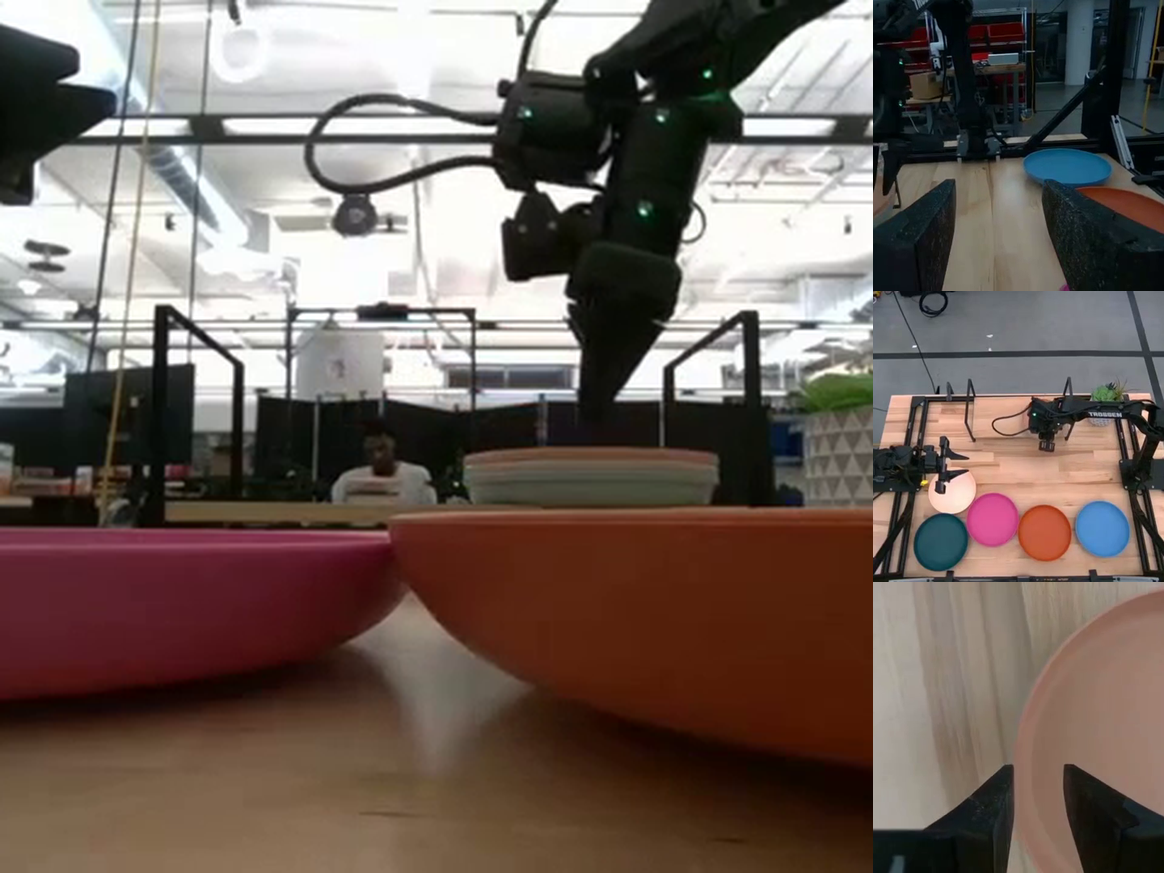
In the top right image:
Q: What's the as-the-crow-flies distance from the point at x=1111, y=159 to the point at x=1054, y=54, in meters?
A: About 4.6 m, straight-line.
Q: How far does the point at x=1107, y=205 lie from the point of view of this shot, in meters?
A: Depth: 0.5 m.
Q: the depth at the point at x=1085, y=61, in meters?
A: That's 5.0 m.
Q: How far does the camera sit from the point at x=1111, y=159, in meters?
A: Estimated at 0.7 m.
Q: Measure the point at x=1068, y=64 to the point at x=1092, y=248, straight line. Give it in meters.
A: It comes to 5.3 m.
Q: Work out which of the point at x=1077, y=66 and the point at x=1092, y=248 is closer to the camera.
A: Pretty sure it's the point at x=1092, y=248.
Q: how far away is the point at x=1054, y=54 from the camera in this shot
Give it in meters.
A: It's 5.0 m away.
Q: distance camera the point at x=1068, y=64
Give it in meters.
A: Close to 5.0 m.
